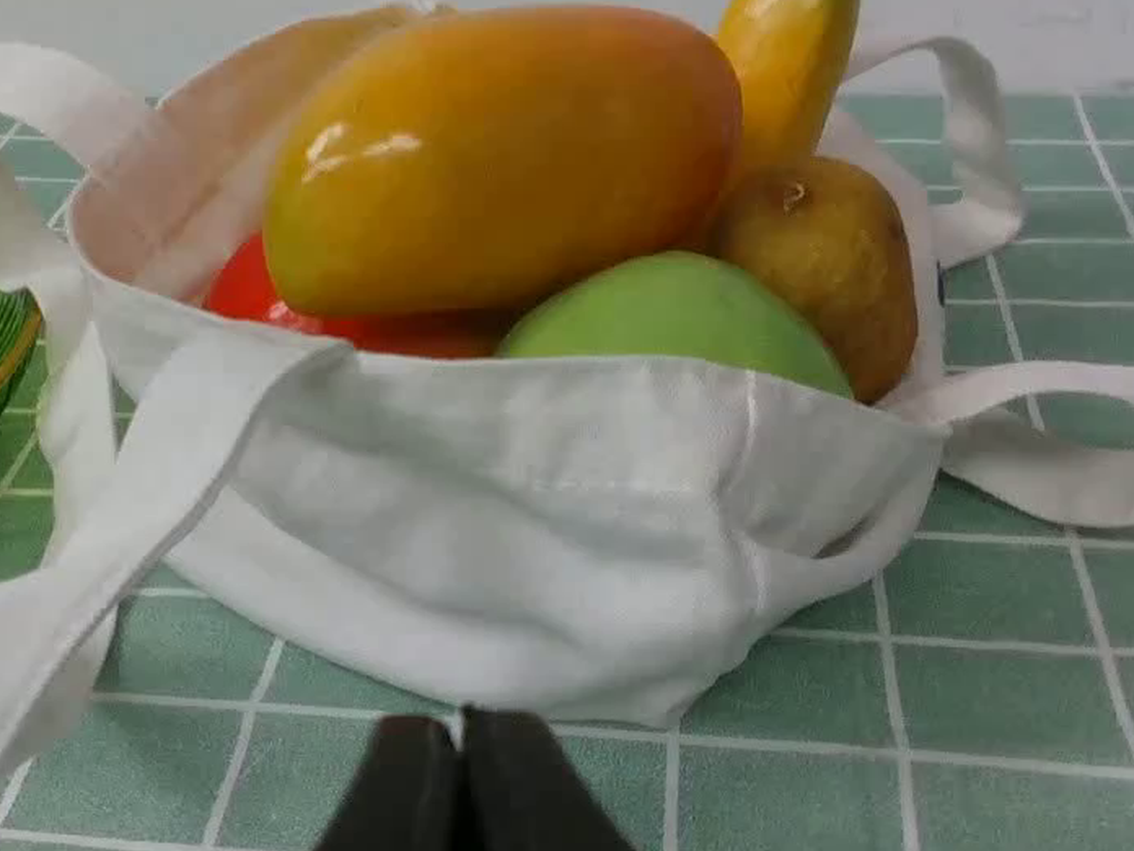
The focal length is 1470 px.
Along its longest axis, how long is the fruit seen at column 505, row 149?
9.9cm.

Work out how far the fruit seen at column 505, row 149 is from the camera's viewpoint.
28.6cm.

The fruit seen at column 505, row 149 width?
6.0cm.

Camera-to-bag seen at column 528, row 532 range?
28.3cm.

